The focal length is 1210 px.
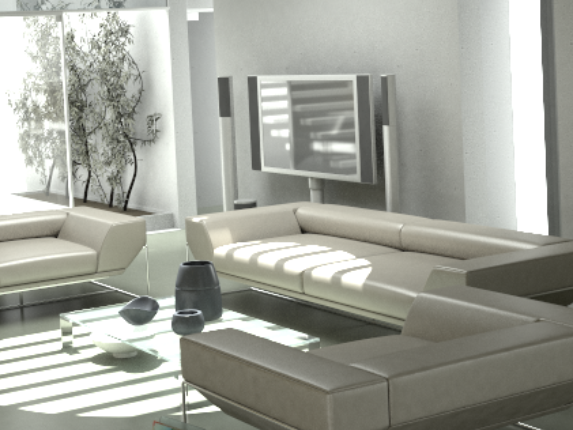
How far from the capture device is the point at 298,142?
30.5ft

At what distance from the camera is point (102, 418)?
5720 mm

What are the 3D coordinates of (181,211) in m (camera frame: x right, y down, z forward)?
(-1.00, -0.03, 11.51)

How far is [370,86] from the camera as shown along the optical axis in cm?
849

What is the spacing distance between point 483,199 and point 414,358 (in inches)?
160

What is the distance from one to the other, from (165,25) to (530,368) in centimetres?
747

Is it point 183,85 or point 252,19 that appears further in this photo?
point 183,85

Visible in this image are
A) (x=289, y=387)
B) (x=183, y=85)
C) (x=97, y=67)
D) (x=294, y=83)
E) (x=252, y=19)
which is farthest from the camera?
(x=97, y=67)

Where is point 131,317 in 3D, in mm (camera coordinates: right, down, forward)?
(-846, 557, 6599)

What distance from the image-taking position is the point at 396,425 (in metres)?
4.19

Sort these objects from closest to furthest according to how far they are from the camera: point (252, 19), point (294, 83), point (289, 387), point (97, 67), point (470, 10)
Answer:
point (289, 387)
point (470, 10)
point (294, 83)
point (252, 19)
point (97, 67)

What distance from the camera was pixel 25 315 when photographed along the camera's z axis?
8.01 metres

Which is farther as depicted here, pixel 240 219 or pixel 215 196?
pixel 215 196

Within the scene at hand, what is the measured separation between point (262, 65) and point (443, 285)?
14.3 ft

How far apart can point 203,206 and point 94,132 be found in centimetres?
147

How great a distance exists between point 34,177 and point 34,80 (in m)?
0.86

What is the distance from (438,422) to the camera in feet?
14.3

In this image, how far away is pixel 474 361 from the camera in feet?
14.3

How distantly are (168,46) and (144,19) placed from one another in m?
0.53

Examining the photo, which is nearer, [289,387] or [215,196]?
[289,387]

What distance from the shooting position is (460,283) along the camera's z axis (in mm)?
5963

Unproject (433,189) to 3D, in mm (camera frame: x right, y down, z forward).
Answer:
(1007, -179, 8407)

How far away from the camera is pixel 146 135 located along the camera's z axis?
1188cm
